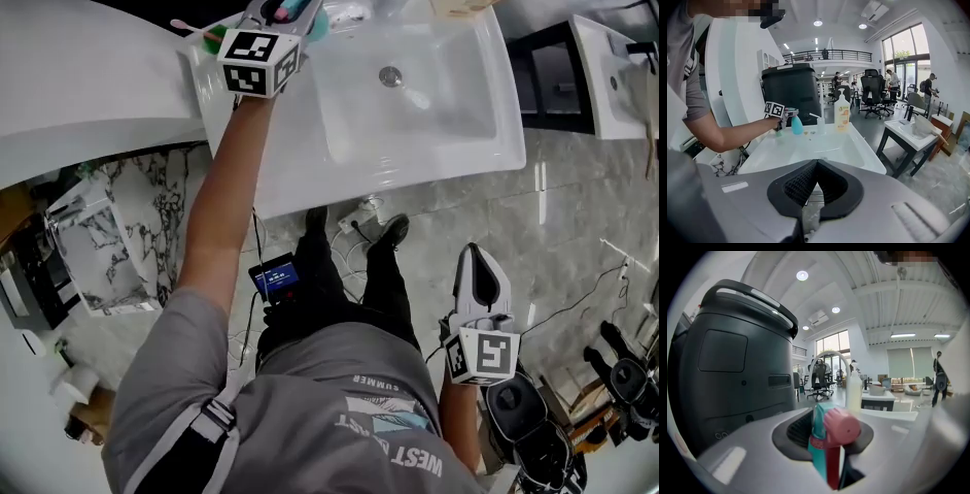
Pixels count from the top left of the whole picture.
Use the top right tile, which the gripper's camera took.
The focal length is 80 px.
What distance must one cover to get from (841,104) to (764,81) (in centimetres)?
73.7

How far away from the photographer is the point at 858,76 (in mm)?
6350

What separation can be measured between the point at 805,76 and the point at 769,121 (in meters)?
0.531

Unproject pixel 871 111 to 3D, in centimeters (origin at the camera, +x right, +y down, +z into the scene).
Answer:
(151.2, -27.7, 200.0)

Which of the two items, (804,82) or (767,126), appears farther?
(804,82)

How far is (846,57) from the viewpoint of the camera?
5.076 meters

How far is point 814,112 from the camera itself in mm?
826

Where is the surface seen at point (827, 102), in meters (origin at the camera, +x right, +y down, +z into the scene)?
(0.497, -0.991, 3.959)

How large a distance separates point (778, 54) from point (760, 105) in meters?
3.105

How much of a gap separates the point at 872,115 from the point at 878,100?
543 millimetres

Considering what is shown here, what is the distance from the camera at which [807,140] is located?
0.567 meters

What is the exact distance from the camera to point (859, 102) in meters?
2.721

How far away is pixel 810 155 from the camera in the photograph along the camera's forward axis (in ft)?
1.710

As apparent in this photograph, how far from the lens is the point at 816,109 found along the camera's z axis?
82.9cm

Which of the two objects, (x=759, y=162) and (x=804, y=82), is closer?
(x=759, y=162)

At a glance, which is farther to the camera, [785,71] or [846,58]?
[846,58]

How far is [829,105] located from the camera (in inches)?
143.50
